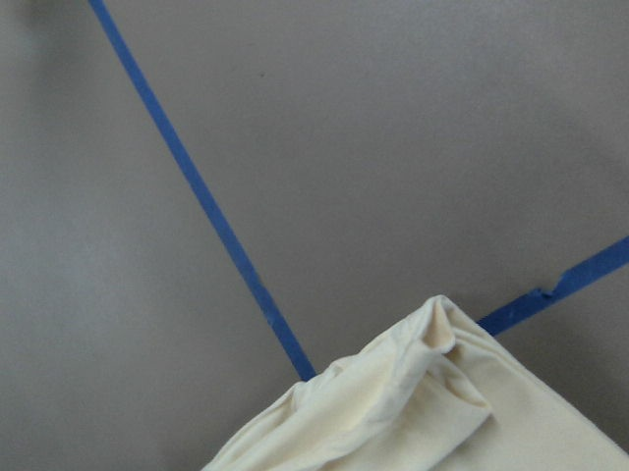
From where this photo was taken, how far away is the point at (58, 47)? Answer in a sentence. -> That's 340 mm.
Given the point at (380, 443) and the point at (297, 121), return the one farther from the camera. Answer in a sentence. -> It would be the point at (297, 121).
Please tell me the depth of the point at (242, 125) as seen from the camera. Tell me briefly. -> Somewhere near 275 mm.
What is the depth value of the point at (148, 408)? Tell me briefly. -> Roughly 297 mm from the viewpoint.
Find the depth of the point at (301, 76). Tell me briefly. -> Somewhere near 261 mm.
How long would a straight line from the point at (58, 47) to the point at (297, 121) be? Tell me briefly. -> roughly 213 mm
